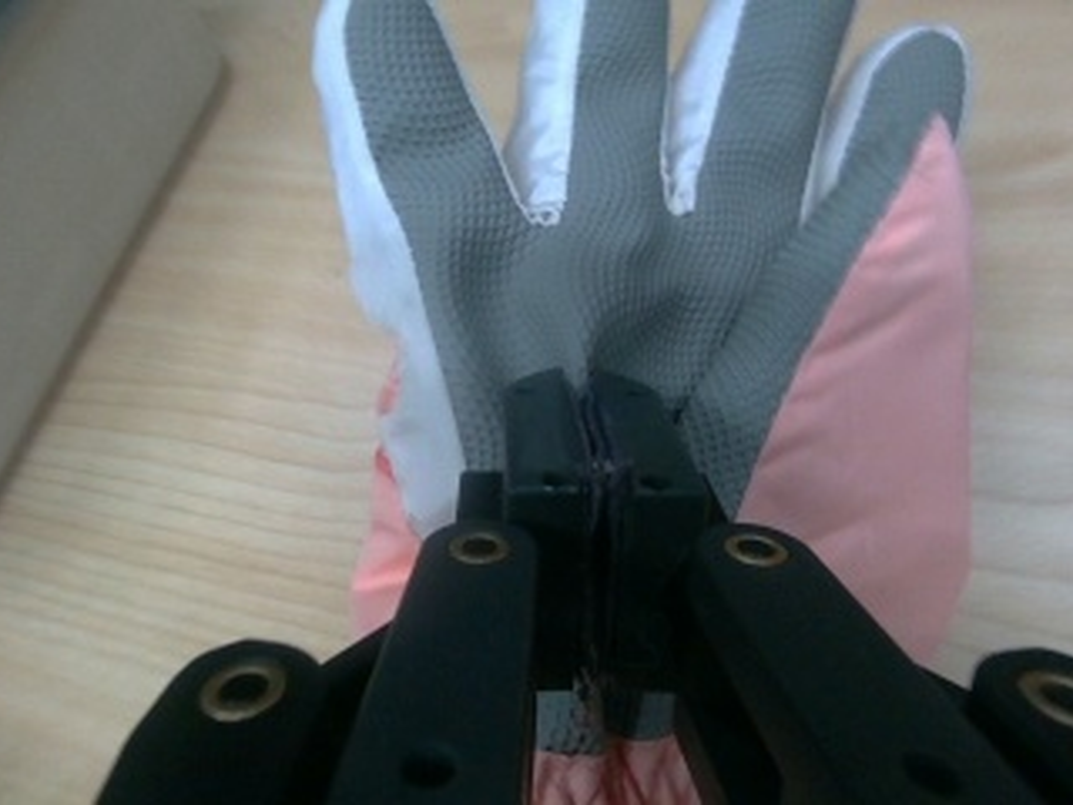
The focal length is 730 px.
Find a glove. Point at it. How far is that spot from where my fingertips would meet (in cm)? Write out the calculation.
Where the fingertips would meet: pixel (559, 444), depth ~ 11.2 cm
Glove: pixel (702, 243), depth ~ 13.0 cm
Forward = object depth - fingertip depth = 13.0 - 11.2 = 1.8 cm
Right of the fingertips ~ 2.7 cm
Down from the fingertips ~ -3.5 cm
Distance = sqrt(forward**2 + right**2 + down**2) = sqrt(1.8**2 + 2.7**2 + (-3.5)**2) = 4.8 cm
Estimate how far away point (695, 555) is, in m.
0.07
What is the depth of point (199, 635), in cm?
18.5
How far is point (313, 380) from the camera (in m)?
0.21
